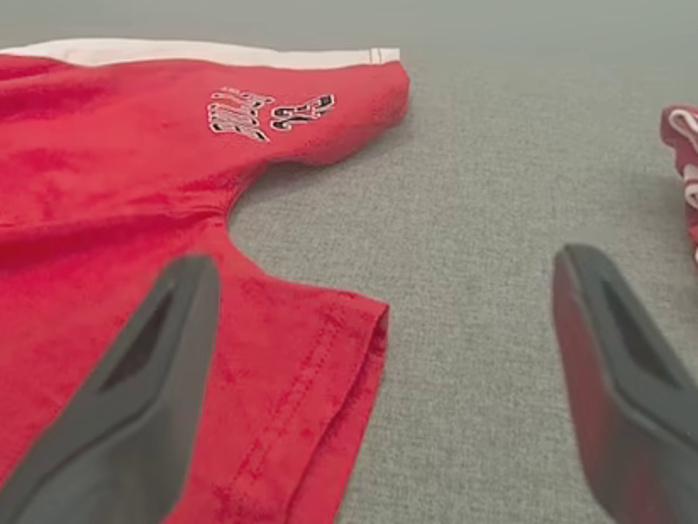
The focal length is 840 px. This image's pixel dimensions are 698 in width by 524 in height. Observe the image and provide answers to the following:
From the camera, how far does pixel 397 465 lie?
0.244 m

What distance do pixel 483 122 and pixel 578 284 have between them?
1.045ft

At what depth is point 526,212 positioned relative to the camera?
1.099ft

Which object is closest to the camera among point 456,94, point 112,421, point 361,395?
point 112,421

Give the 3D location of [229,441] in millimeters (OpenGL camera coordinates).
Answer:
(-34, -51, -243)

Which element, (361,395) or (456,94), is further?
(456,94)

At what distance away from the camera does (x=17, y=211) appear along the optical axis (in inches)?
12.83

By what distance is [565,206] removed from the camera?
1.113 feet

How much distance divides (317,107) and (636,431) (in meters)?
0.316

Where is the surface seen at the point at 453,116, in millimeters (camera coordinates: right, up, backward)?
(52, 73, -413)

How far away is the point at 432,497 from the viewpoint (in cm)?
23.6

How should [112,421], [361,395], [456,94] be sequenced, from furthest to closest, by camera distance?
[456,94] → [361,395] → [112,421]

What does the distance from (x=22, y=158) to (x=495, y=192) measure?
200mm

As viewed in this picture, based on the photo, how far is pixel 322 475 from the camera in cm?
23.9

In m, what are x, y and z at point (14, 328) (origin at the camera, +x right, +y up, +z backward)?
(-0.109, -0.021, -0.277)

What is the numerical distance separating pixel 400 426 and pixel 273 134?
16.2 centimetres

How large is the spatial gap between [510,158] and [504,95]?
7.5 cm

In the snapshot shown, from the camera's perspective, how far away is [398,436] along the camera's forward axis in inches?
9.86

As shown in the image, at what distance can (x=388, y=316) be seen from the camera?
278mm

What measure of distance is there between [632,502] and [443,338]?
197 mm

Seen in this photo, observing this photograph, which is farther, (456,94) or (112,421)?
(456,94)

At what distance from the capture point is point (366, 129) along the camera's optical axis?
0.376 m
